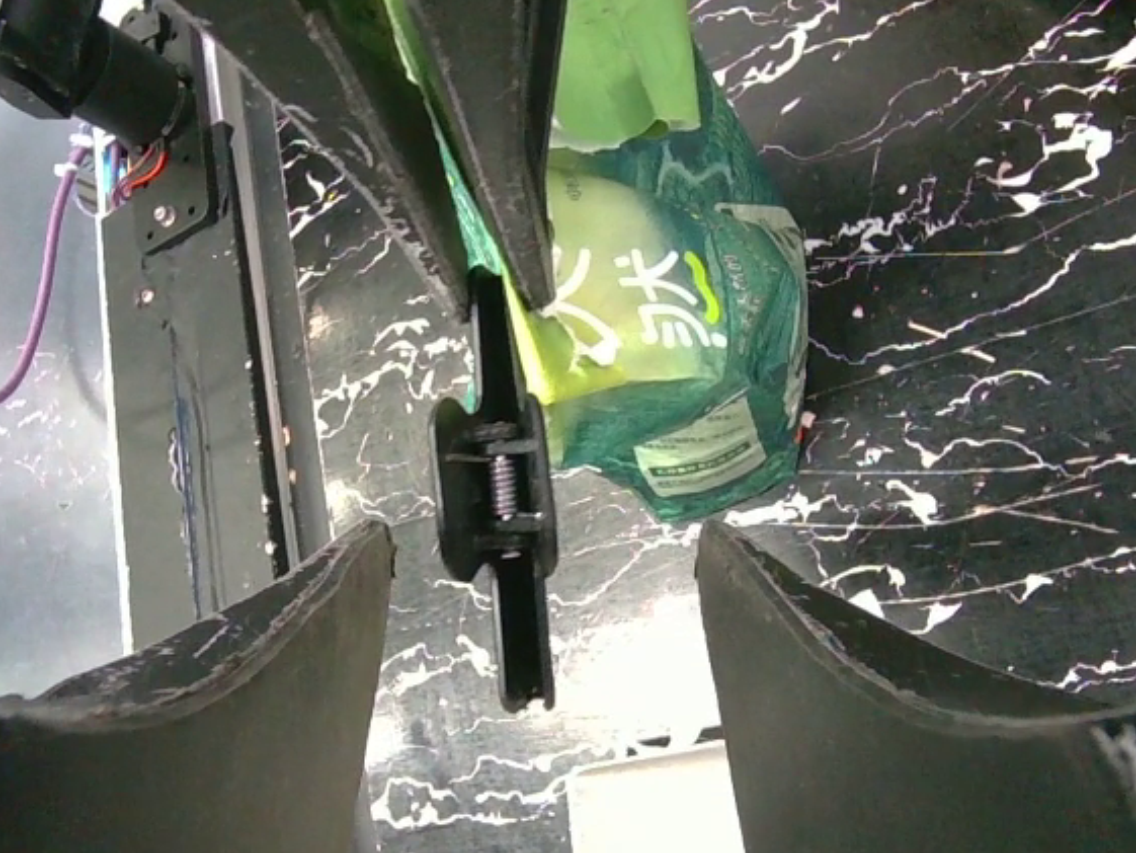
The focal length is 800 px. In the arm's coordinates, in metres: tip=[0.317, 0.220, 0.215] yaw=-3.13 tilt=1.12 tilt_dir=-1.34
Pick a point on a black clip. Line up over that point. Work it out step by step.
Black clip: pixel (497, 521)
Going straight down, the gripper lands at: (572, 551)
Offset right in the picture: about -0.015 m
Offset up in the picture: about 0.006 m
Picture right, in the arm's axes = (cos(yaw), sin(yaw)) = (cos(-3.13), sin(-3.13)) = (-1.000, -0.012)
Picture up, in the arm's axes = (-sin(yaw), cos(yaw)) = (0.012, -1.000)
Move = offset right * picture right + offset up * picture up = -0.015 * (-1.000, -0.012) + 0.006 * (0.012, -1.000) = (0.015, -0.006) m
Target = tip + move = (0.317, 0.220) + (0.015, -0.006) = (0.332, 0.214) m
Distance to move = sqrt(0.015^2 + (-0.006)^2) = 0.016 m
Lined up to begin with (within 0.02 m)? 0.016 < 0.02, so yes
